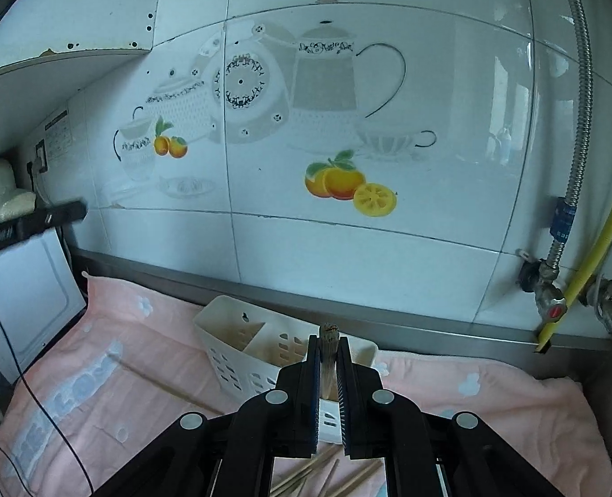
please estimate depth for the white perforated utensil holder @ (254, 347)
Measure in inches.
11.1 in

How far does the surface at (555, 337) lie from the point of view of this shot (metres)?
0.254 m

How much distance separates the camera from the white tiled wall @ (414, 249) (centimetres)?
29.0 cm

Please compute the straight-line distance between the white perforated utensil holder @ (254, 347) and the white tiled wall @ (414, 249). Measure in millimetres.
209 mm

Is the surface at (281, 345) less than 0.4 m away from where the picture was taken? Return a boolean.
True

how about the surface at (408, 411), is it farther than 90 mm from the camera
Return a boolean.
False

